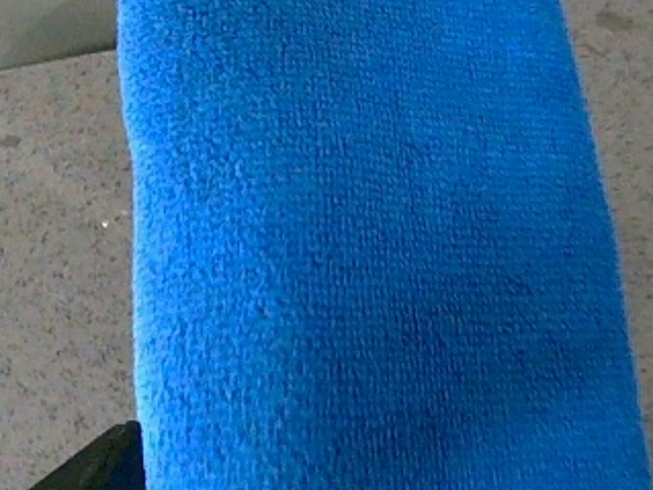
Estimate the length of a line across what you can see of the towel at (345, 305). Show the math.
Actual size ~ 10.6 cm
Opposite edges: (133, 309), (623, 302)
Size in pixels = sqrt((623 - 133)**2 + (309 - 302)**2) = 490 px
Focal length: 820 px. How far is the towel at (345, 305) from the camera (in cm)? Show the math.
Depth = focal length * actual size / size in pixels = 820 * 10.6 / 490 = 17.7 cm
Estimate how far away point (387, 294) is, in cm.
16.6
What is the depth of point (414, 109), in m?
0.182
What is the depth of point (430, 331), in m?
0.166
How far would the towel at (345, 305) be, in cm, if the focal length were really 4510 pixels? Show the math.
Depth = focal length * actual size / size in pixels = 4510 * 10.6 / 490 = 97.6 cm
